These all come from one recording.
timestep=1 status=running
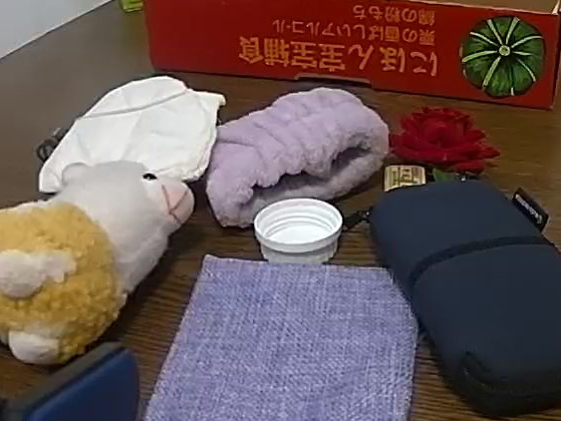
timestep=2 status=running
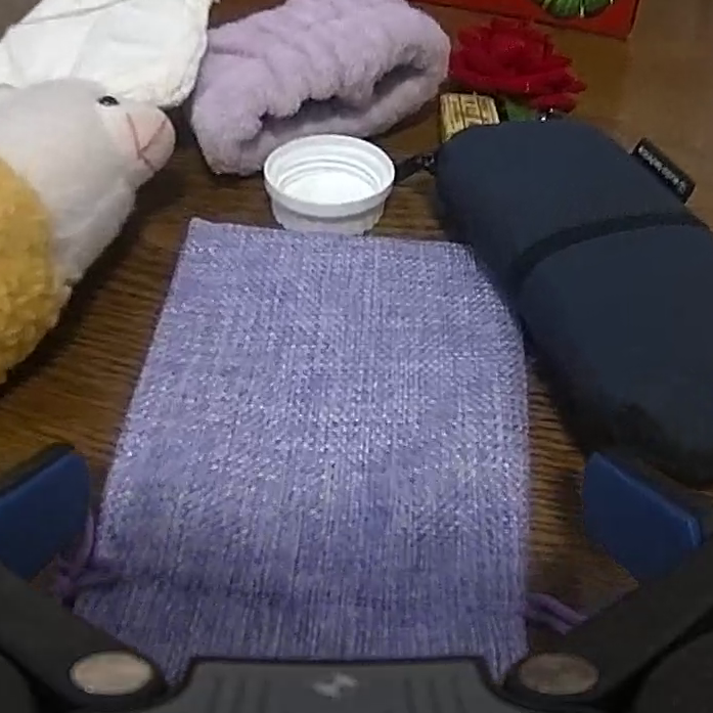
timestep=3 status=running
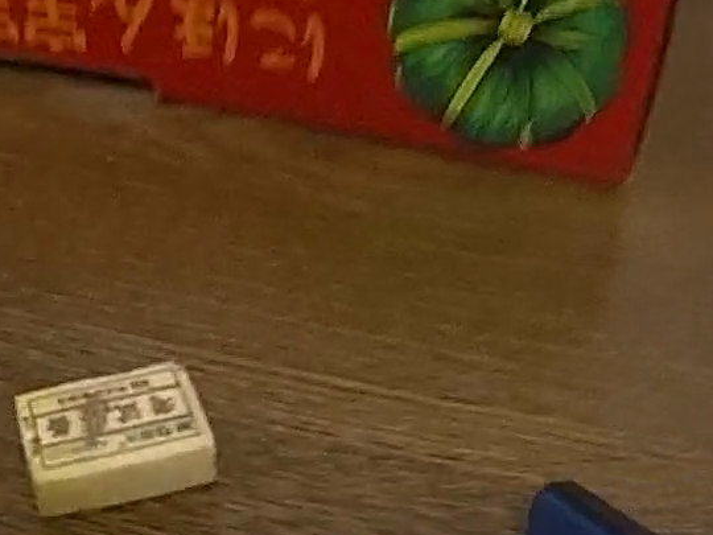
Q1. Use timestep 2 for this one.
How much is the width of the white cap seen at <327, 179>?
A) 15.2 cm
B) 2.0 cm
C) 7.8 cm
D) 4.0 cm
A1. D

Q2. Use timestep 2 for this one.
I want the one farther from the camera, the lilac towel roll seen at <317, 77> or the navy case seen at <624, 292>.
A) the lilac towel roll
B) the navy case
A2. A

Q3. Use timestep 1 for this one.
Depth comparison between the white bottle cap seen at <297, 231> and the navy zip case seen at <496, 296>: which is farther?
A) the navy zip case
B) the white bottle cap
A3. B

